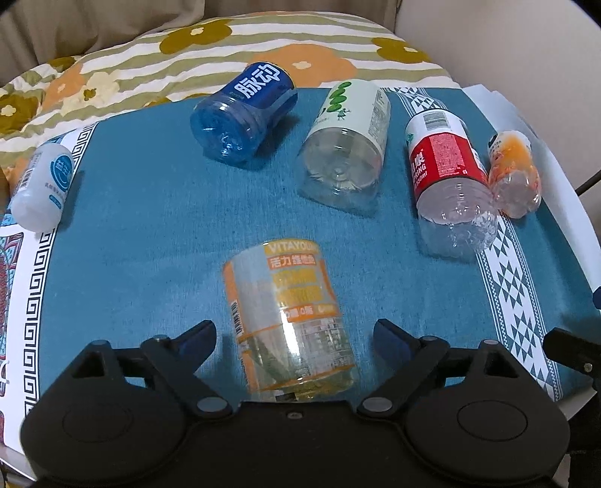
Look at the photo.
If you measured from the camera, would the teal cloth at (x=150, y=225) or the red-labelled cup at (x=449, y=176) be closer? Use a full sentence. The teal cloth at (x=150, y=225) and the red-labelled cup at (x=449, y=176) differ in depth, and the closer of them is the red-labelled cup.
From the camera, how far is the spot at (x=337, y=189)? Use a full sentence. The range from the camera to the spot at (x=337, y=189) is 8.2 in.
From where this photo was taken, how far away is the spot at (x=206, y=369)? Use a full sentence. The z-distance from the camera to the spot at (x=206, y=369) is 6.5 in.
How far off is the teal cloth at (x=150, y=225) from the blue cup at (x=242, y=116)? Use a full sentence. Measured in 3D, the distance from the blue cup at (x=242, y=116) to the teal cloth at (x=150, y=225) is 4.4 in.
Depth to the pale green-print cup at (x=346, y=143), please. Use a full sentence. In camera coordinates, the pale green-print cup at (x=346, y=143) has a depth of 6.9 in.
